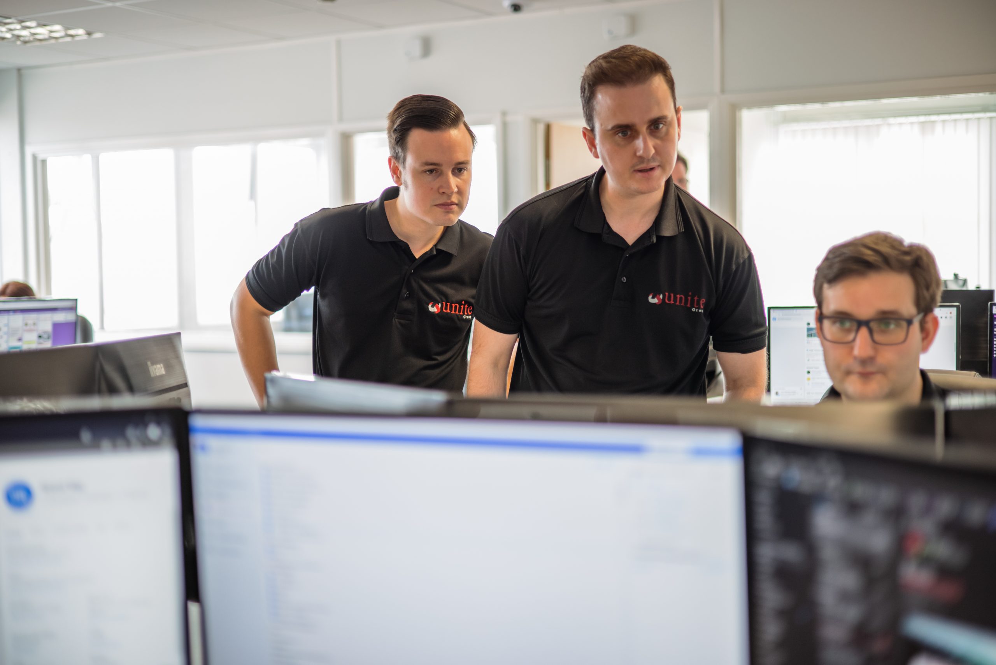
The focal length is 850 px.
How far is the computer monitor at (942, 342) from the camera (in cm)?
325.2
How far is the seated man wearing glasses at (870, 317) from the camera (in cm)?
140.5
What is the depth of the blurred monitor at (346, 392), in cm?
103.6
